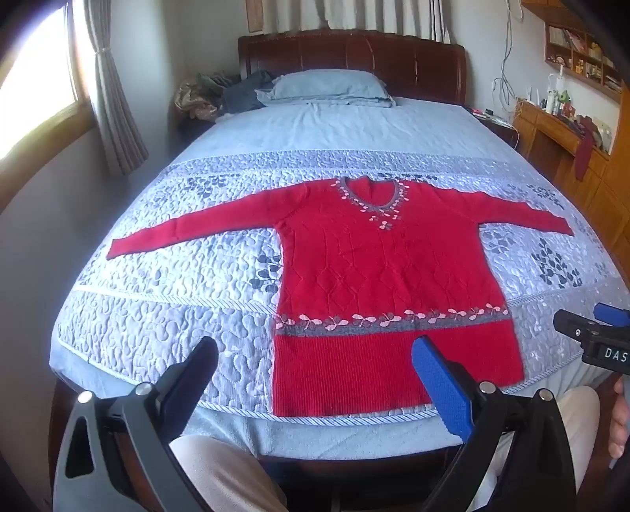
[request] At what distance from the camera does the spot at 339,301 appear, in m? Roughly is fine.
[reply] It's roughly 0.36 metres from the lens.
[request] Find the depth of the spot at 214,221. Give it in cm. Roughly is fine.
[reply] Roughly 51 centimetres from the viewpoint.
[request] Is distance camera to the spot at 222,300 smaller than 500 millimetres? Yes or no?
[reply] Yes
